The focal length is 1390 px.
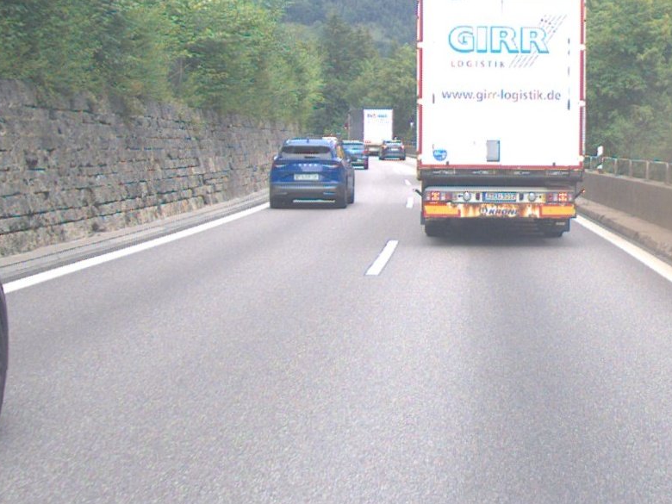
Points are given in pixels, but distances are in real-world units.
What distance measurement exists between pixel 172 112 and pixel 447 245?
35.5 ft

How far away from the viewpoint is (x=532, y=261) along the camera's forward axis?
18.8 m

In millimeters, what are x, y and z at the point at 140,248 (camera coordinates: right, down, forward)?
(-2835, -66, 21201)

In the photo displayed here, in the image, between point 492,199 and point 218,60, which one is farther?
point 218,60

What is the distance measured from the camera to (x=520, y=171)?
2023 centimetres

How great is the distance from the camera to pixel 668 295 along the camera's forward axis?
14.5 m

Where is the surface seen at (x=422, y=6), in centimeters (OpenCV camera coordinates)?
(125, -341, 2017)

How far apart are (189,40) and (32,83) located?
14.9 metres

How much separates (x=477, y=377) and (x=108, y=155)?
16.0 m

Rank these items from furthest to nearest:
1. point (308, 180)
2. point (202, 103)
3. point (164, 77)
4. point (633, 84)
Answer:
point (633, 84) → point (202, 103) → point (308, 180) → point (164, 77)

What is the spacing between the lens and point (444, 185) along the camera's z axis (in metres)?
21.2

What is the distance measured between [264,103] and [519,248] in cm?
3066

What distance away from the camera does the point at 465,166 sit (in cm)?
2030

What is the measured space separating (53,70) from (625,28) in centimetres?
4597

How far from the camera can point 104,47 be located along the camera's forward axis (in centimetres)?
2553

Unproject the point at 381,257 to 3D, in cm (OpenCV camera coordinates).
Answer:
(63, 7, 1923)

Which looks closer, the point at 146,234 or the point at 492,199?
the point at 492,199

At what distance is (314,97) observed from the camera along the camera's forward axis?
263 feet

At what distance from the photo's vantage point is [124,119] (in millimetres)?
26313

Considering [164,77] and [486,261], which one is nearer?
[486,261]

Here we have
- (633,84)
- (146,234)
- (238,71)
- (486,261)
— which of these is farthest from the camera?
(633,84)

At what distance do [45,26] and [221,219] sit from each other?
27.2ft

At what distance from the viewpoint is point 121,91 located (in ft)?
83.7
